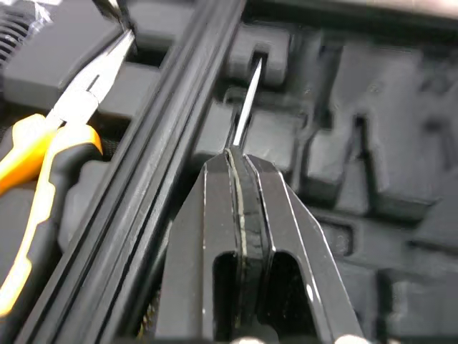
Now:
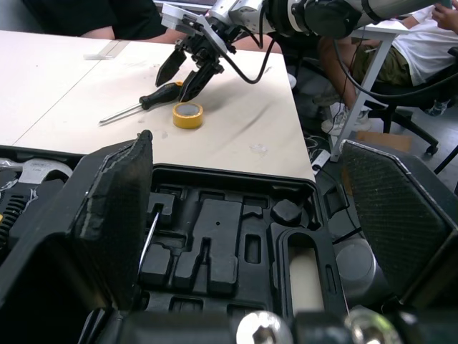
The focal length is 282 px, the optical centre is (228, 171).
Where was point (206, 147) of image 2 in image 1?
out of view
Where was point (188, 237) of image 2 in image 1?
[316, 111]
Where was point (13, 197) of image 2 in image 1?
[7, 14]
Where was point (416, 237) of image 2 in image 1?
on the gripper
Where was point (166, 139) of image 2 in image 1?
out of view
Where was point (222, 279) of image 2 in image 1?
[405, 193]
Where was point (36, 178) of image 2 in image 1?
out of view
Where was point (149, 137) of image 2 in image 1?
moved
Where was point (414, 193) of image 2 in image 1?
on the gripper
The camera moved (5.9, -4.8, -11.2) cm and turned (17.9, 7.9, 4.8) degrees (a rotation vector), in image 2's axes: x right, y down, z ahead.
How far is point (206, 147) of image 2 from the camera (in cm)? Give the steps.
In image 1: out of view, so can't triangulate
Estimated depth ≈ 37.6 cm
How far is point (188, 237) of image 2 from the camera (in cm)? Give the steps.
In image 1: (316, 111)
Lens distortion: small
Without the rotation = (316, 111) rotated by (-17.9, -7.9, -4.8) degrees = (272, 195)
Shift in x = 272 - 188 = 84 px
Pixels from centre = 272 - 228 = 44 px
Depth = (focal length * move right - pixels from centre * move ahead) / shift = (282 * 5.9 - 44 * (-11.2)) / 84 = (1663.8 - (-492.8)) / 84 = 2156.6 / 84 = 25.7 cm
